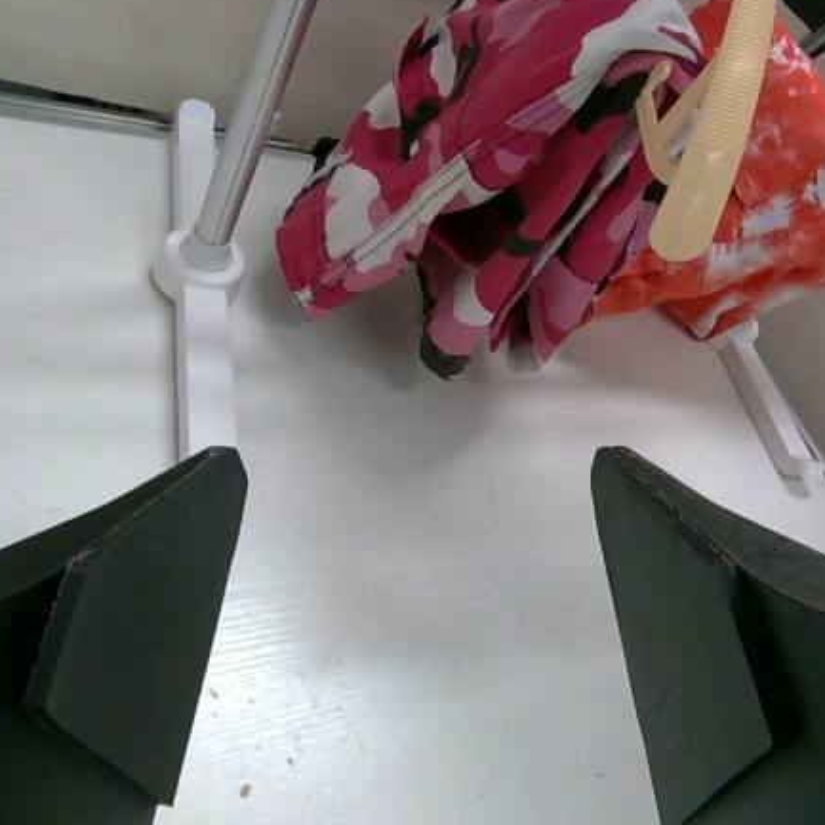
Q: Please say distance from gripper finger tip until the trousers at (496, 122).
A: 263 millimetres
